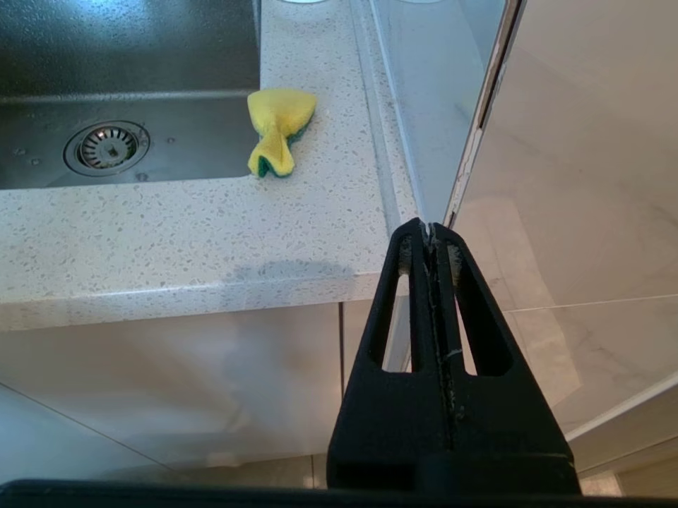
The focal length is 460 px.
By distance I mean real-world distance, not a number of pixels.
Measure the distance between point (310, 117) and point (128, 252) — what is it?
181 millimetres

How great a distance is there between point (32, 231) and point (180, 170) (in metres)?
0.32

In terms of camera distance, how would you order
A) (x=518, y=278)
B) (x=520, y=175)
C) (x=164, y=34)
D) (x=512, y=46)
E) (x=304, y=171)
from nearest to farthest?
(x=512, y=46) < (x=520, y=175) < (x=518, y=278) < (x=304, y=171) < (x=164, y=34)

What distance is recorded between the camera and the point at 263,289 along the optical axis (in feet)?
1.02

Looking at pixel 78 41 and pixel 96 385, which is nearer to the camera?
pixel 96 385

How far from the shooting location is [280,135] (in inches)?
13.85

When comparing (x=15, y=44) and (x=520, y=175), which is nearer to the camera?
(x=520, y=175)

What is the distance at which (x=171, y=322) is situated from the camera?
0.35 m

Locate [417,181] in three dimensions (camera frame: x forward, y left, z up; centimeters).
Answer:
(28.6, -5.1, 4.6)

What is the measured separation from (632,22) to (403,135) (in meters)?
0.20

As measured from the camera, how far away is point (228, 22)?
2.137ft

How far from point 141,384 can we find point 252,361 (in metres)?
0.11

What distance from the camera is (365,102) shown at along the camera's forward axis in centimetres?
41.0

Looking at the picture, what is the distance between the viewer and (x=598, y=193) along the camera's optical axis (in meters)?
0.20

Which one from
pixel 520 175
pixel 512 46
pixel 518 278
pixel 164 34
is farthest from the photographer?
pixel 164 34

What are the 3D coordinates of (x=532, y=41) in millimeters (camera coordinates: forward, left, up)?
(140, -62, 68)

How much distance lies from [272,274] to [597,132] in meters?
0.21

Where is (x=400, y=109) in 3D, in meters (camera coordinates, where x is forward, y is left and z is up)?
(0.330, -0.045, 0.106)

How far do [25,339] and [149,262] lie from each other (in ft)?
0.39

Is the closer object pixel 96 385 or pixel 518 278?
pixel 518 278

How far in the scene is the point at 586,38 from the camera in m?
0.14

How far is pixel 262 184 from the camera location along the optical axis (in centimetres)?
35.6

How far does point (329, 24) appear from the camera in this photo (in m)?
0.48
